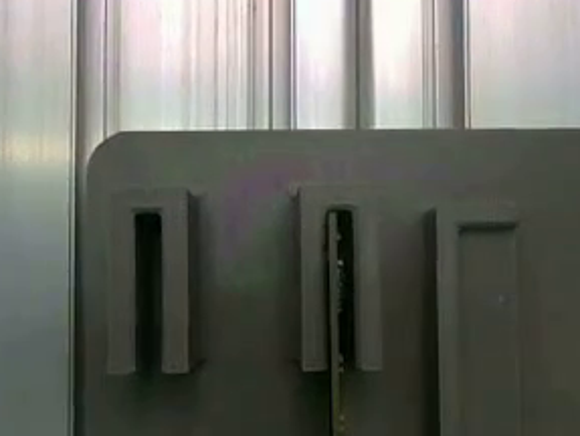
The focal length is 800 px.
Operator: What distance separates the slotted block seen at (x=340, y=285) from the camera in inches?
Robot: 6.1 in.
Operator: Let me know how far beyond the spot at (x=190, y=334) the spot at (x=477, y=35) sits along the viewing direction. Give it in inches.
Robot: 1.2 in more distance.
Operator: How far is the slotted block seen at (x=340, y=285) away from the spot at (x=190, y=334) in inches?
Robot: Looks like 1.2 in.
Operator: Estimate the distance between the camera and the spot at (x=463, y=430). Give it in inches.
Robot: The camera is 6.4 in from the spot at (x=463, y=430).
